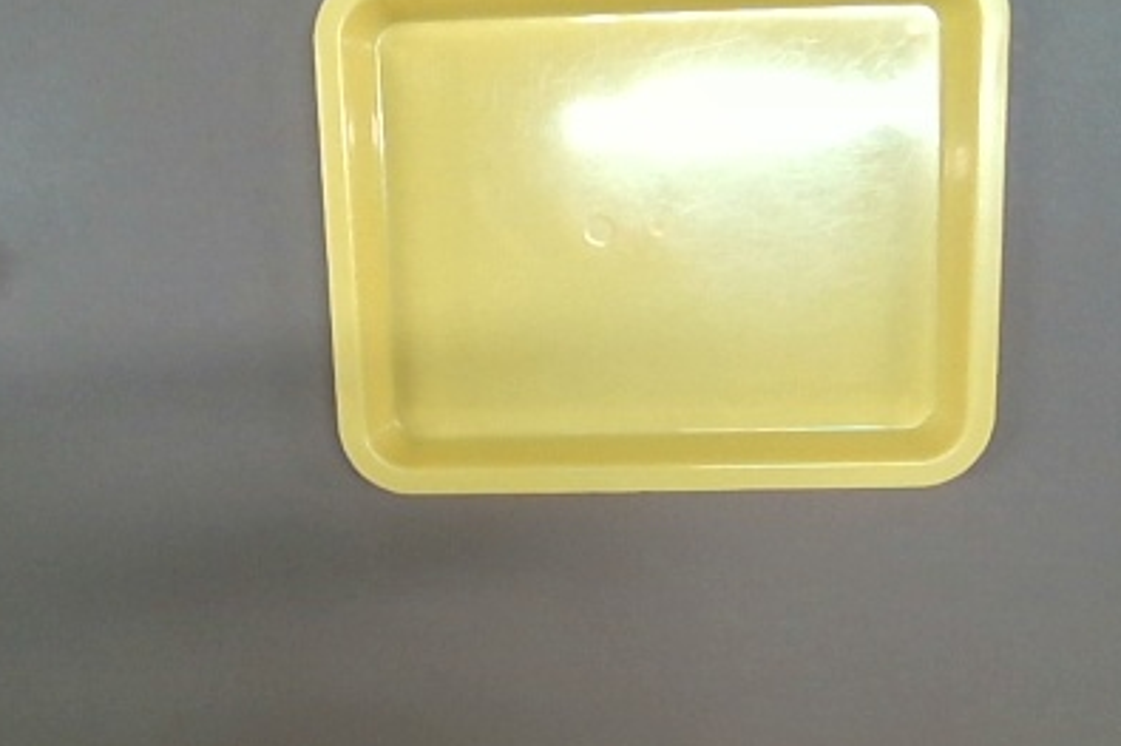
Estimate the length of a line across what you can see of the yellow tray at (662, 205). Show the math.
True size ≈ 33.1 cm
Edge pixels: (327, 233), (1000, 210)
Size in pixels = √((1000 − 327)² + (233 − 210)²) = 673 px
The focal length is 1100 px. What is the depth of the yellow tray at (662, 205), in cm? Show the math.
Distance = focal length × true size ÷ size in pixels = 1100 × 33.1 ÷ 673 = 54.1 cm
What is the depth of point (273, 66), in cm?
56.2
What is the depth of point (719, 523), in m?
0.588
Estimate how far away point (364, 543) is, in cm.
60.4
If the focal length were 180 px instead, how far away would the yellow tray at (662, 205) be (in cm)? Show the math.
Distance = focal length × true size ÷ size in pixels = 180 × 33.1 ÷ 673 = 8.9 cm
